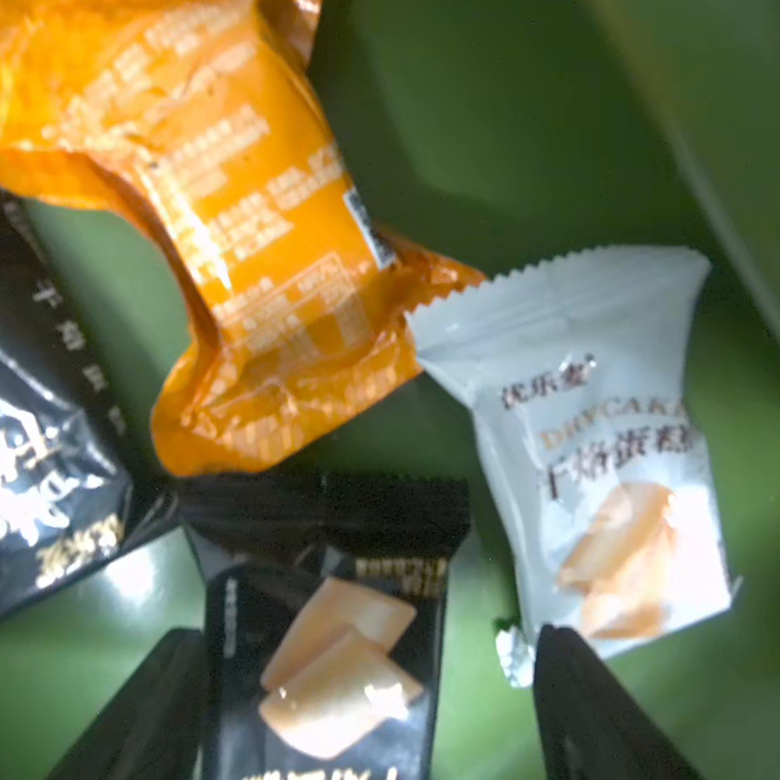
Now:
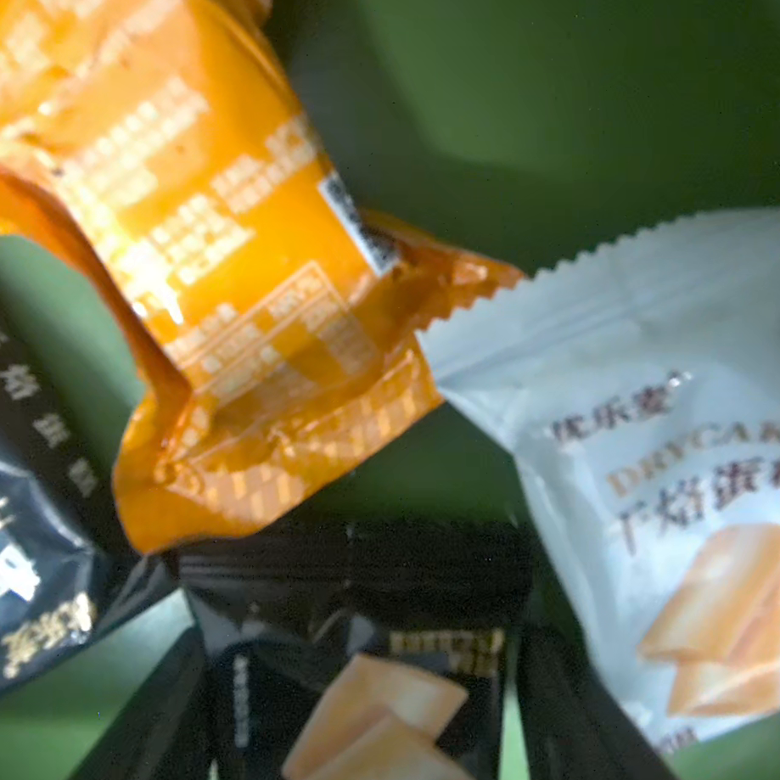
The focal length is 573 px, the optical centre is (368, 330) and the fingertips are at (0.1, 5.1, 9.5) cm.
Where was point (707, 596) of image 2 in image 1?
[608, 538]
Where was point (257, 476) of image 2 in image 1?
[265, 426]
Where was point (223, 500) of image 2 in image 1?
[237, 443]
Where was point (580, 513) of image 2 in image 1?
[519, 461]
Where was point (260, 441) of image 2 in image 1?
[270, 397]
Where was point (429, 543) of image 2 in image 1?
[387, 491]
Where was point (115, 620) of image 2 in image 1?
[135, 541]
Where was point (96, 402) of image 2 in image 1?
[127, 360]
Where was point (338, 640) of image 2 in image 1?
[313, 565]
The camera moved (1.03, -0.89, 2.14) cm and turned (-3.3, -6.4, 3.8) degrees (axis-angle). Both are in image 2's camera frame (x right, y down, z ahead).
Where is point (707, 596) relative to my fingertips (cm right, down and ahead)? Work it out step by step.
In image 1: (608, 538)
Lens distortion: small
Without the rotation = (608, 538) rotated by (3.3, 6.4, -3.8) degrees = (695, 493)
Disparity in y = 493 − 596 = -103 px
Pixels from centre = 493 − 330 = 163 px
Depth = (focal length × move down − pixels from centre × move ahead) ÷ disparity = (573 × (-0.89) − 163 × 2.14) ÷ (-103) = (-509.97 − 348.82) ÷ (-103) = -858.79 ÷ (-103) = 8.3 cm
Right of the camera ≈ 4.9 cm
Down from the camera ≈ 3.6 cm
Offset = (right, down, depth) − fingertips = (4.9, 3.6, 8.3) − (0.1, 5.1, 9.5) = (4.8, -1.5, -1.2) cm
Between the fingers? no
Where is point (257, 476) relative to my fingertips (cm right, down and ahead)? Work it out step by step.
In image 1: (265, 426)
Lens distortion: small
Without the rotation = (265, 426) rotated by (3.3, 6.4, -3.8) degrees = (336, 396)
Disparity in y = 396 − 476 = -80 px
Pixels from centre = 396 − 330 = 66 px
Depth = (focal length × move down − pixels from centre × move ahead) ÷ disparity = (573 × (-0.89) − 66 × 2.14) ÷ (-80) = (-509.97 − 141.24) ÷ (-80) = -651.21 ÷ (-80) = 8.1 cm
Right of the camera ≈ -1.6 cm
Down from the camera ≈ 1.9 cm
Offset = (right, down, depth) − fingertips = (-1.6, 1.9, 8.1) − (0.1, 5.1, 9.5) = (-1.7, -3.2, -1.4) cm
Between the fingers? no
